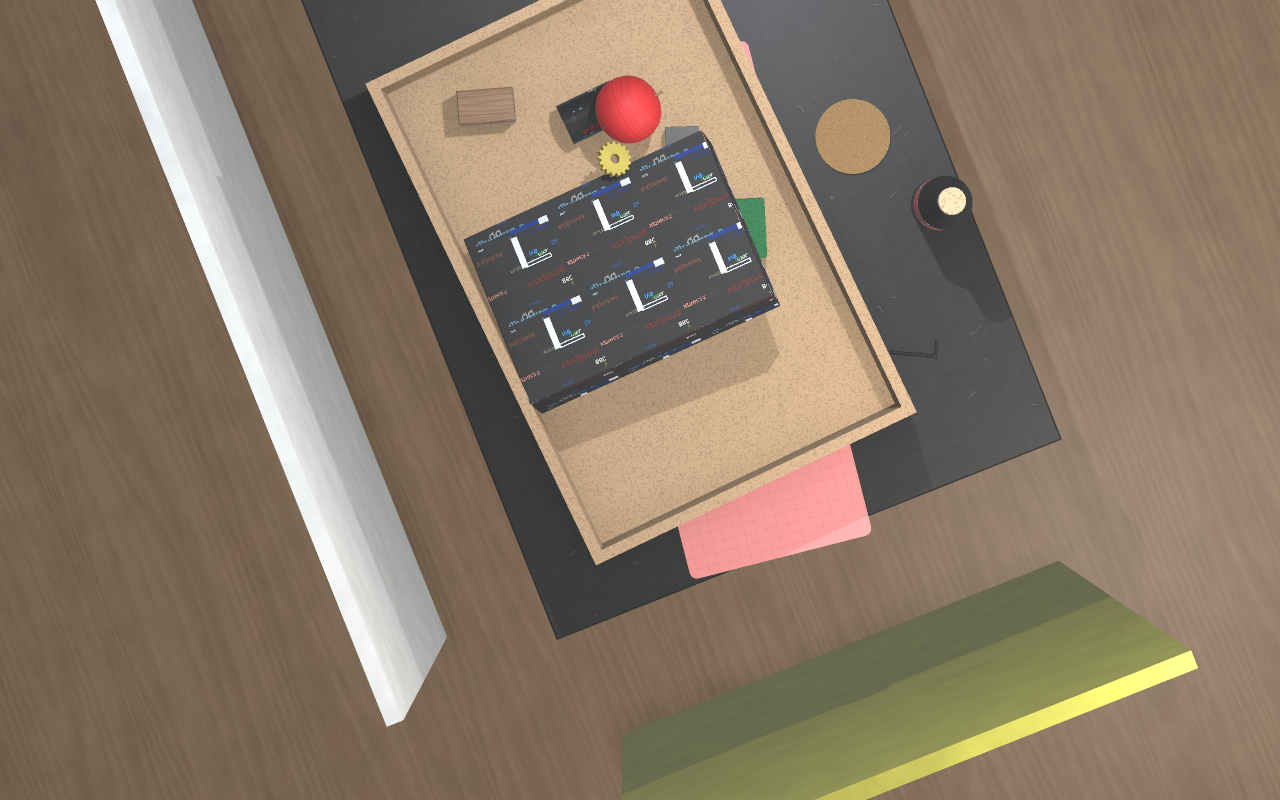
What's the minimum gripper opening that fits around the box at 621,272 in meters? -> About 0.30 m.
the coaster at 852,136 how wide
Use meters. -> About 0.09 m.
Find the real distance, not the image one, between the gear at 607,161 and the box at 621,272. Use meters. -> About 0.13 m.
